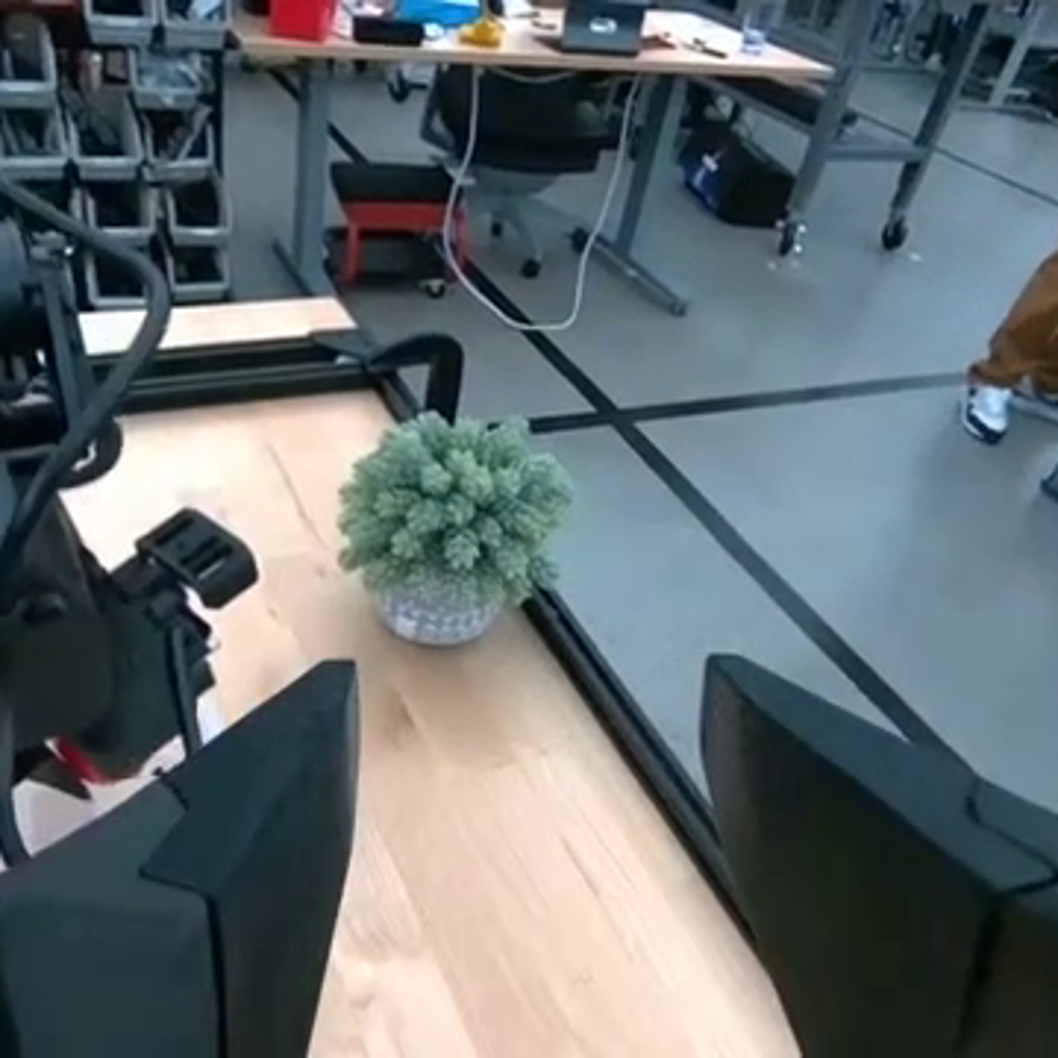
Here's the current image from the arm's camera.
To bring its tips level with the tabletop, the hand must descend 0.374 m.
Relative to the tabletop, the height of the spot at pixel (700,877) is 0.000 m.
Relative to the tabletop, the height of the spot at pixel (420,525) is 0.106 m.
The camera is 0.457 m above the tabletop.
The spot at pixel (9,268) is 0.313 m above the tabletop.
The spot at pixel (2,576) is 0.261 m above the tabletop.
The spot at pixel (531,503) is 0.112 m above the tabletop.
